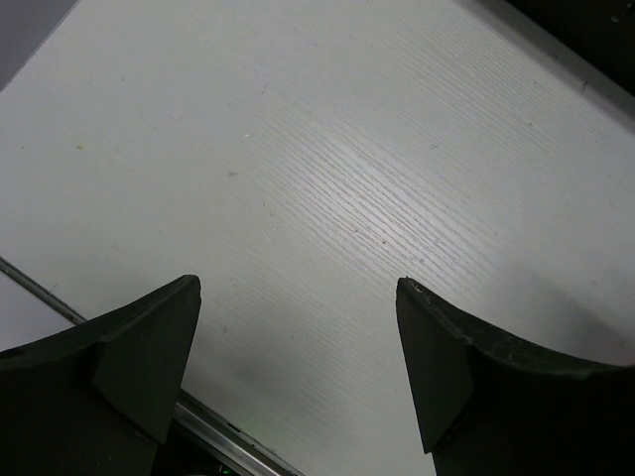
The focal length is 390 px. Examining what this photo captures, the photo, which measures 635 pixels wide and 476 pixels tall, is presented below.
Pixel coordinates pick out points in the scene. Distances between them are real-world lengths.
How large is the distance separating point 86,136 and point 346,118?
0.18 meters

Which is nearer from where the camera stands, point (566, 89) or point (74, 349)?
point (74, 349)

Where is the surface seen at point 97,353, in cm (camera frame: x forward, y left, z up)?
(8.0, 4.4, -2.3)

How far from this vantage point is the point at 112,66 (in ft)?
0.87

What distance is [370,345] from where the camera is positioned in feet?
0.87

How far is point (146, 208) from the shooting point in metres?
0.26

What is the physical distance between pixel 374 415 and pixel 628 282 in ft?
0.68

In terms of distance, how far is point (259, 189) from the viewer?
266 mm

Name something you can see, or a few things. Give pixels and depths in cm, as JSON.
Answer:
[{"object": "metal edge rail", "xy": [198, 426], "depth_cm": 25.2}]

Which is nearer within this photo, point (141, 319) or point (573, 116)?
point (141, 319)

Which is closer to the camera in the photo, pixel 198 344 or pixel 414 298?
pixel 414 298

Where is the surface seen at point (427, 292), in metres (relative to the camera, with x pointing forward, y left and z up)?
(0.124, -0.037, -0.016)

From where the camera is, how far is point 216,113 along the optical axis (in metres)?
0.27

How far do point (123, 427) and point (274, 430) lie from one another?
18.7 cm

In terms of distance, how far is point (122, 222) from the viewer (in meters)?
0.26

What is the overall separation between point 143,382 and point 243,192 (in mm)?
179

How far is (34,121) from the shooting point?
10.22 inches

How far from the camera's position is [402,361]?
26.5 centimetres
